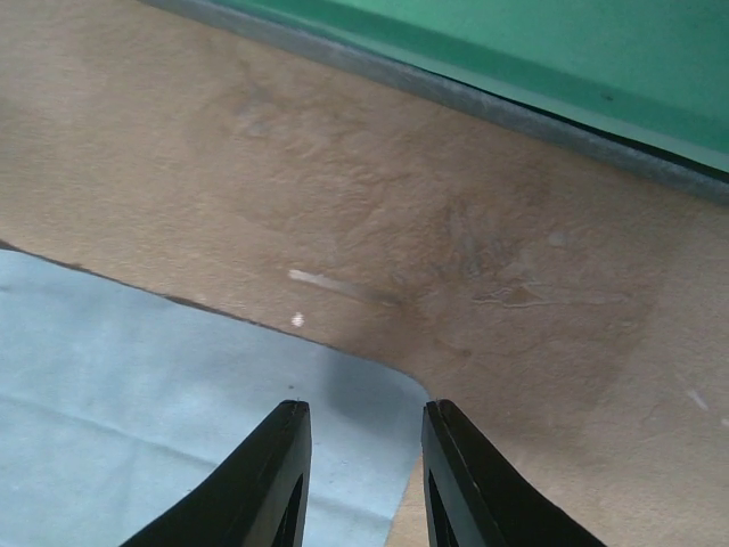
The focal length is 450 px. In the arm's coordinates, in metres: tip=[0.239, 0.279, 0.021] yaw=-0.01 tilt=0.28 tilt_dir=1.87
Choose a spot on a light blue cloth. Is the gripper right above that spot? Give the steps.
Light blue cloth: at (132, 390)
Spot straight below the gripper: (372, 401)
Offset right in the picture ≈ -0.061 m
Offset up in the picture ≈ 0.000 m
Picture right, in the arm's axes = (cos(yaw), sin(yaw)) = (cos(-0.01), sin(-0.01)) = (1.000, -0.010)
Picture up, in the arm's axes = (-sin(yaw), cos(yaw)) = (0.010, 1.000)
Move = offset right × picture right + offset up × picture up = -0.061 × (1.000, -0.010) + 0.000 × (0.010, 1.000) = (-0.061, 0.001) m
Target = tip + move = (0.239, 0.279) + (-0.061, 0.001) = (0.178, 0.280) m
Distance to move = √((-0.061)² + 0.001²) = 0.061 m
Lined up (within 0.02 m)? 0.061 ≥ 0.02, so no
